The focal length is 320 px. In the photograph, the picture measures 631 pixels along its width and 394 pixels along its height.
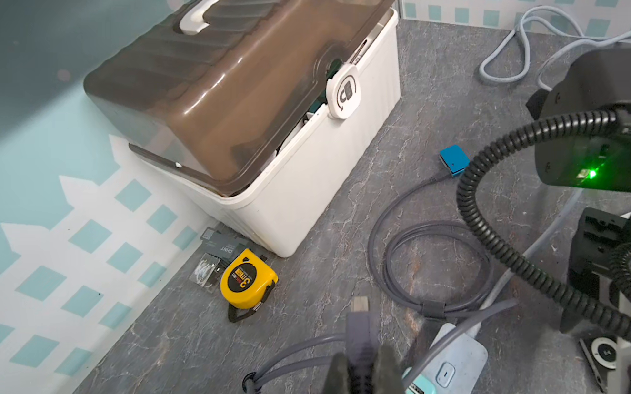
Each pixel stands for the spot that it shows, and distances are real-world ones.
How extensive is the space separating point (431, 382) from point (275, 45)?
0.995ft

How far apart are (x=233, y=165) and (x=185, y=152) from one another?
0.04 metres

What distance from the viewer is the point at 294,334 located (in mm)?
354

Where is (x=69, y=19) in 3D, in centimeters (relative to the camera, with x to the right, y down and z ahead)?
(-23.1, -15.9, 34.0)

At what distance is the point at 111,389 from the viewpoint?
392 millimetres

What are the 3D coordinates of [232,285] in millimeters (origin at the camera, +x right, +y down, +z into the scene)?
(-91, 94, 383)

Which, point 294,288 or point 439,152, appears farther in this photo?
point 439,152

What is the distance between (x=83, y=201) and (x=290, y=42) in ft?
0.94

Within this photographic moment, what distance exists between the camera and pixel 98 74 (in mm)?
325

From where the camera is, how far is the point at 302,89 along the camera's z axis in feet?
1.05

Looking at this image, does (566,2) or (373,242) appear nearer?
(373,242)

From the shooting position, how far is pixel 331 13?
324 millimetres

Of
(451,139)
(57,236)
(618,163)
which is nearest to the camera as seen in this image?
(618,163)

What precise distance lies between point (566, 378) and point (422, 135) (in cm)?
31.6

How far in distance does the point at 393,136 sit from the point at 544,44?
30.2cm

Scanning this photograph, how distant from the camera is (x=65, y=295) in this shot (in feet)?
1.36

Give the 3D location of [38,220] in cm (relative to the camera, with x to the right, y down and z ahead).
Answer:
(-28.0, 2.2, 37.4)

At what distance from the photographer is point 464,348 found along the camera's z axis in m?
0.27

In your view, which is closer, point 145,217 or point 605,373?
point 605,373

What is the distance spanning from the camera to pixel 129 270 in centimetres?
45.9

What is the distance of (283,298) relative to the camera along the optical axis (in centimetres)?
38.2

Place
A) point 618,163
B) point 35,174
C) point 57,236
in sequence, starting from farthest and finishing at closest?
point 57,236 → point 35,174 → point 618,163

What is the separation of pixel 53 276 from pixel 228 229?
0.18 metres
